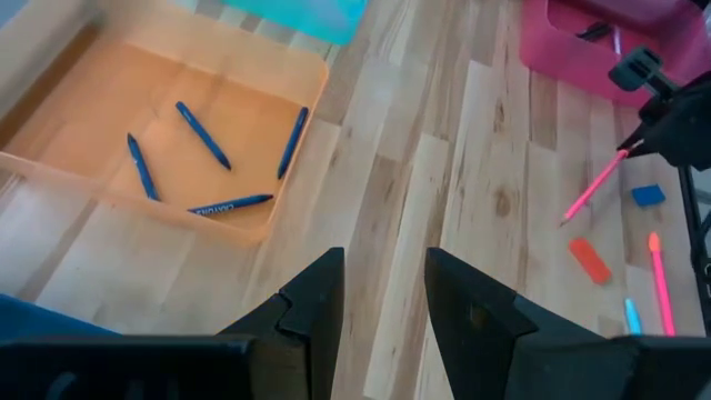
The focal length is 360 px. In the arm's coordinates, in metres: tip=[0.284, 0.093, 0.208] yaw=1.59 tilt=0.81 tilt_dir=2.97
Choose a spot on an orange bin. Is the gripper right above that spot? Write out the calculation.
Orange bin: at (163, 57)
Spot straight below the gripper: (319, 334)
Gap right in the picture ≈ -0.182 m
Gap up in the picture ≈ 0.276 m
Picture right, in the arm's axes = (cos(yaw), sin(yaw)) = (cos(1.59), sin(1.59)) = (-0.019, 1.000)
Picture up, in the arm's axes = (-sin(yaw), cos(yaw)) = (-1.000, -0.019)
Move = gap right · picture right + gap up · picture up = -0.182 · (-0.019, 1.000) + 0.276 · (-1.000, -0.019) = (-0.273, -0.187) m
Goal = tip + move = (0.284, 0.093) + (-0.273, -0.187) = (0.011, -0.094) m
Length of the move = √((-0.273)² + (-0.187)²) = 0.331 m
Lined up (within 0.02 m)? 0.331 ≥ 0.02, so no
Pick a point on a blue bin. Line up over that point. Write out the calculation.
Blue bin: at (327, 18)
Spot straight below the gripper: (319, 334)
Gap right in the picture ≈ -0.011 m (measured in the arm's xy plane; from this camera angle, the point appears right of the landing spot)
Gap up in the picture ≈ 0.341 m
Picture right, in the arm's axes = (cos(yaw), sin(yaw)) = (cos(1.59), sin(1.59)) = (-0.019, 1.000)
Picture up, in the arm's axes = (-sin(yaw), cos(yaw)) = (-1.000, -0.019)
Move = gap right · picture right + gap up · picture up = -0.011 · (-0.019, 1.000) + 0.341 · (-1.000, -0.019) = (-0.341, -0.017) m
Goal = tip + move = (0.284, 0.093) + (-0.341, -0.017) = (-0.057, 0.076) m
Length of the move = √((-0.341)² + (-0.017)²) = 0.341 m
Already lined up (within 0.02 m)? 0.341 ≥ 0.02, so no
